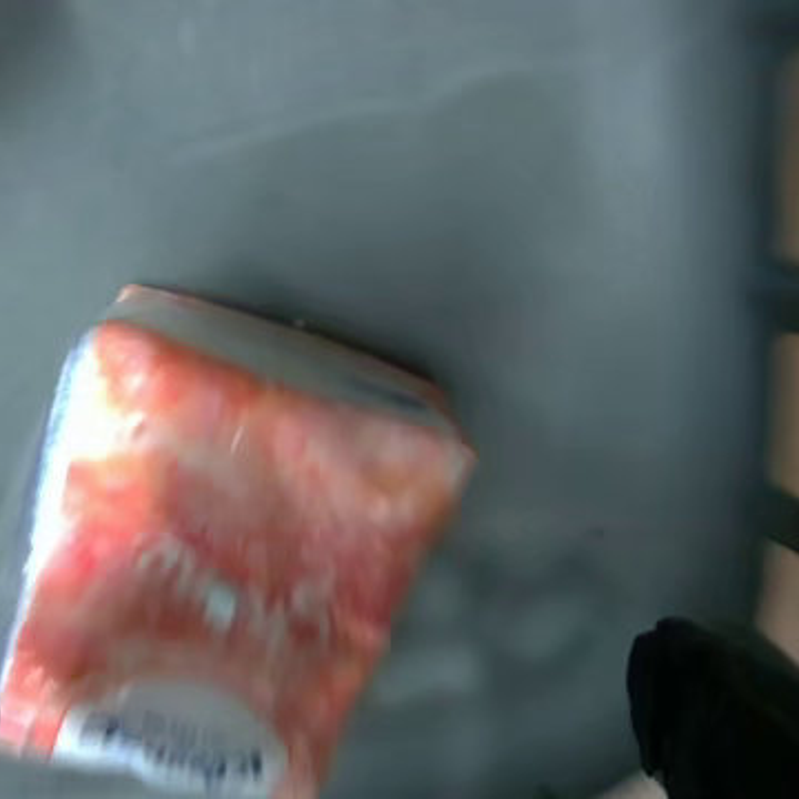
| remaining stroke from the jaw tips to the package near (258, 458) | 0.009 meters |
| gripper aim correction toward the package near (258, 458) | left: 0.007 meters, then up: 0.025 meters |
